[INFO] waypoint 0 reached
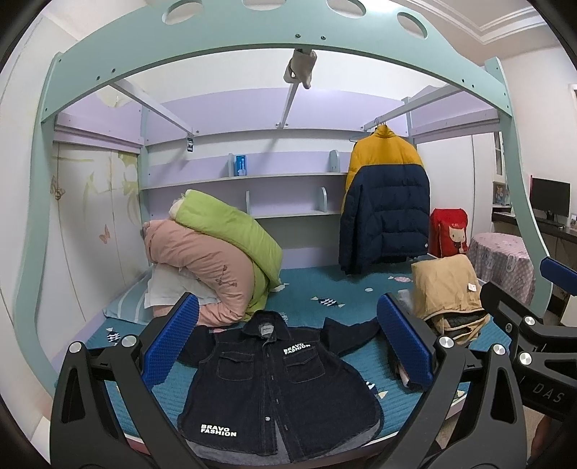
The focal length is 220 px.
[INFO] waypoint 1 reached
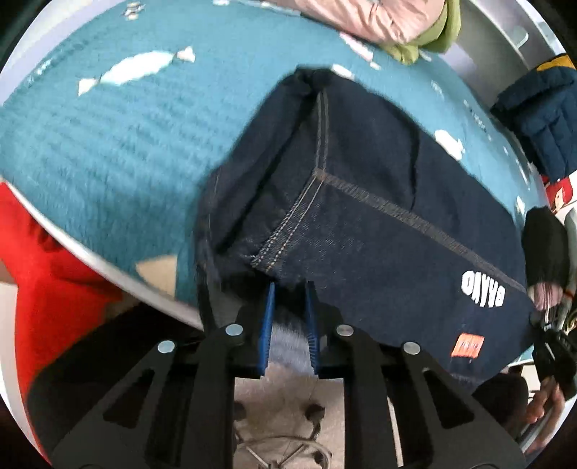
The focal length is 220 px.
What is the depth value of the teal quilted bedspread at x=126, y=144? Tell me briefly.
14.3 centimeters from the camera.
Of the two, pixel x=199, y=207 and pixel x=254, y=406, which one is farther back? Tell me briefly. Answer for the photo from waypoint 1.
I'd go with pixel x=254, y=406.
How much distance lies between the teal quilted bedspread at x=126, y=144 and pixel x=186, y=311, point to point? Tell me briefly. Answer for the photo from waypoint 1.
They're about 14.9 centimeters apart.
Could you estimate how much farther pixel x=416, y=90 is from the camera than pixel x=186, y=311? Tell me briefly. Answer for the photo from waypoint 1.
Pixel x=416, y=90 is 18.8 centimeters farther back.
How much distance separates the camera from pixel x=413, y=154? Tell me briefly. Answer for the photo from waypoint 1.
I'd say 17.8 centimeters.
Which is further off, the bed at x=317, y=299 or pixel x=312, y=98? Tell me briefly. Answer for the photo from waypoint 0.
It's pixel x=312, y=98.
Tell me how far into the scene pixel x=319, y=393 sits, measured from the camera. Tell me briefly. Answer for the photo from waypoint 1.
Its depth is about 52.6 centimeters.
